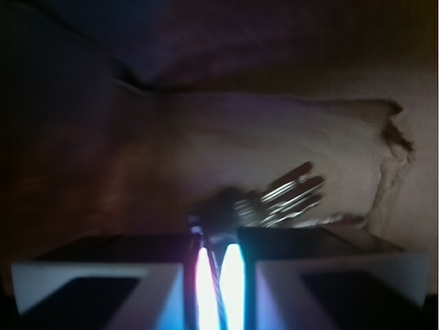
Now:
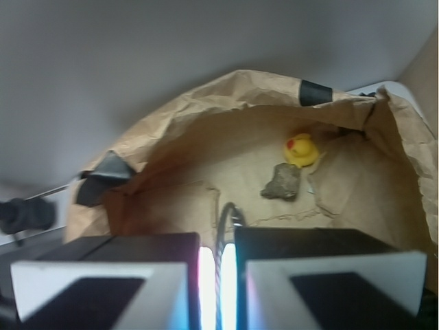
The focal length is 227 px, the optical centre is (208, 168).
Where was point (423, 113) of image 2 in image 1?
out of view
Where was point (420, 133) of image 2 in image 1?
out of view
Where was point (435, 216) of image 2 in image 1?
out of view
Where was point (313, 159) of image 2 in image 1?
out of view
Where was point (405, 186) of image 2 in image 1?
out of view
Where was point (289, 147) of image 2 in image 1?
out of view
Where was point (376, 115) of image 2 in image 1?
out of view
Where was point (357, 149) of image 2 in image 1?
out of view
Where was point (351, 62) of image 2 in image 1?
out of view
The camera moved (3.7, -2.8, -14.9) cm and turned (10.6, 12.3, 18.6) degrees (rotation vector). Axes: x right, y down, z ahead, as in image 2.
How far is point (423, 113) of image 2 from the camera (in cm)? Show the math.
Match in image 1: out of view, so can't triangulate
Depth ≈ 21.2 cm
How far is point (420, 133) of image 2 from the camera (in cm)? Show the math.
Match in image 1: out of view, so can't triangulate
Depth ≈ 11.2 cm
